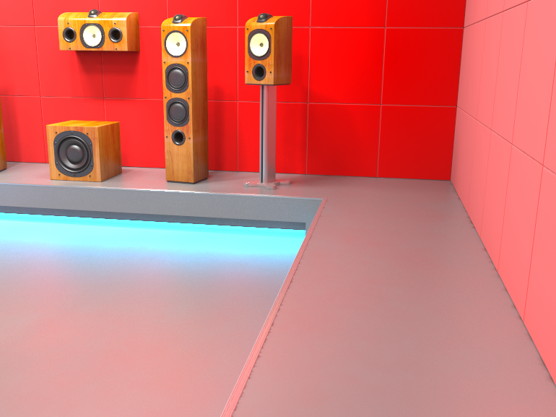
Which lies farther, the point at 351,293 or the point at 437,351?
the point at 351,293

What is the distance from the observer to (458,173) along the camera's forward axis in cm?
397

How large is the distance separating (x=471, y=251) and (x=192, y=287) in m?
1.28

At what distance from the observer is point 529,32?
7.25 feet

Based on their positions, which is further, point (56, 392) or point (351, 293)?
point (351, 293)

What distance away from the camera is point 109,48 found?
437 centimetres

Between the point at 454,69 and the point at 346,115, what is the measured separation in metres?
0.76

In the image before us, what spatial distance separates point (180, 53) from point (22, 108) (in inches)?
61.6

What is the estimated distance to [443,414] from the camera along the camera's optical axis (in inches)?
58.4

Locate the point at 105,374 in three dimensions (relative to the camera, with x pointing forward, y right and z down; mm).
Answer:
(2158, -587, 566)

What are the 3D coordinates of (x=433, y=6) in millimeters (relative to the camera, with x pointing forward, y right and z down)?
(4197, 1004, -1303)

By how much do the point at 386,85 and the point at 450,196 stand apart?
0.94 m

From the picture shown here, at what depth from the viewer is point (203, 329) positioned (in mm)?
2533

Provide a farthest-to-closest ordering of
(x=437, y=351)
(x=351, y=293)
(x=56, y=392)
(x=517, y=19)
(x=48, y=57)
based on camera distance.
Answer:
(x=48, y=57) > (x=517, y=19) > (x=351, y=293) > (x=56, y=392) > (x=437, y=351)

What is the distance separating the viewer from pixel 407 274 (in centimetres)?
246

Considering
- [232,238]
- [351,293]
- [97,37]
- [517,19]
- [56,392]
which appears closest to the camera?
[56,392]

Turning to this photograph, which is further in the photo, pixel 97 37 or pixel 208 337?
pixel 97 37

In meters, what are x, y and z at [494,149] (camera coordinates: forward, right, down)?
(2.76, 0.92, -0.25)

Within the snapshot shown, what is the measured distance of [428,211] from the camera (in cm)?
351

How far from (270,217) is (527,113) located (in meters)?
1.95

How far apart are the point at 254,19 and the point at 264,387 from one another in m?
2.83

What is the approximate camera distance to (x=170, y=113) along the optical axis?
4.11 meters

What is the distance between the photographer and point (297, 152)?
4.55 metres
